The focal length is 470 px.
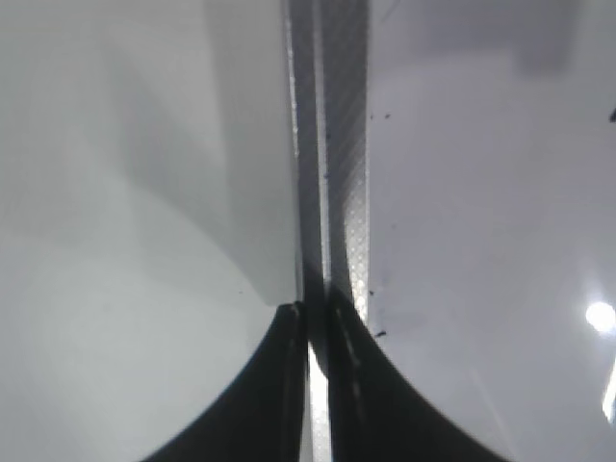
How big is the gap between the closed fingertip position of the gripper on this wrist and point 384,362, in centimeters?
3.3

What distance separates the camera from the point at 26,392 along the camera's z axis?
0.476ft

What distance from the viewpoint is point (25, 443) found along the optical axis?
0.154 m

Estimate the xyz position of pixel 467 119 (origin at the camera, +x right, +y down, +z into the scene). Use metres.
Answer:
(0.040, -0.024, 0.120)

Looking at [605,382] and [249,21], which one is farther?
[605,382]

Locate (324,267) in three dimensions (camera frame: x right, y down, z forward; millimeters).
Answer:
(5, 14, 129)

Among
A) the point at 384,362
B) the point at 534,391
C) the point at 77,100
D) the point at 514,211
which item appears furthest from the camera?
the point at 534,391

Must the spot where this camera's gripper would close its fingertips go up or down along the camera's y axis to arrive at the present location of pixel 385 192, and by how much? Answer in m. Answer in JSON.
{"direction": "up", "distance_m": 0.042}

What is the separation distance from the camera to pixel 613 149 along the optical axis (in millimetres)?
128

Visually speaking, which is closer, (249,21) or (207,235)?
(249,21)

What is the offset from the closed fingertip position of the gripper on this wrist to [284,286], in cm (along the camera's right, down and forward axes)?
(-1.0, -1.5, 1.7)

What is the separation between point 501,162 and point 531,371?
7.9 cm

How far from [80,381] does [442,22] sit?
0.465 ft

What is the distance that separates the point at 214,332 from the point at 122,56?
80mm

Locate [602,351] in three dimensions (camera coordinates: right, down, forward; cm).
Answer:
(10.0, 4.6, 16.2)

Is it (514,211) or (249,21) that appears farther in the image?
(514,211)

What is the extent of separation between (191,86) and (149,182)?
0.027m

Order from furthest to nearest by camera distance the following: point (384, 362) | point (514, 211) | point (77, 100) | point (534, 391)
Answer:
point (534, 391) > point (514, 211) > point (77, 100) > point (384, 362)

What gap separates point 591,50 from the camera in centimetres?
11.6

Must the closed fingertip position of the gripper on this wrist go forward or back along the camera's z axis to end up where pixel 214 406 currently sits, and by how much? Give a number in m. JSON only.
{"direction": "back", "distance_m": 0.045}

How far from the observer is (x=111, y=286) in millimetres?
132

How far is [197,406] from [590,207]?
0.439ft

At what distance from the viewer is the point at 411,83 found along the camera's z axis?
0.114m

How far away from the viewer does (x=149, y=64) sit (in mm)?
109

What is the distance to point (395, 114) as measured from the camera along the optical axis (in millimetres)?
117

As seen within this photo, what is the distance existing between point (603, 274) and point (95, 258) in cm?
15.0

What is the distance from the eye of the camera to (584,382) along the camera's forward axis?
167 mm
